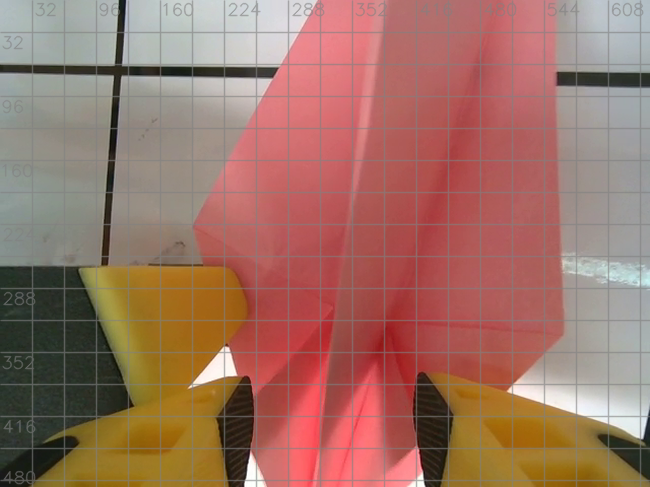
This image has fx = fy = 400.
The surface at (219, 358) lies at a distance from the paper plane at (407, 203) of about 9.4cm.
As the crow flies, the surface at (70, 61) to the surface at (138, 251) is 8.7cm.
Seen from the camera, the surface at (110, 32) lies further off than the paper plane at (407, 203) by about 4.4cm.
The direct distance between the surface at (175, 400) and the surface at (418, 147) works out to 9.0cm.
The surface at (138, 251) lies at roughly 16.4cm from the camera.
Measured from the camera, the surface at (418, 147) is 11.5cm away.
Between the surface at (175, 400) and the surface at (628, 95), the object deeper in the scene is the surface at (628, 95).
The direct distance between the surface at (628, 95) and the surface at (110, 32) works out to 18.4cm.
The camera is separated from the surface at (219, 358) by 15.6cm.
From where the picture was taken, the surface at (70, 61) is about 17.0cm away.
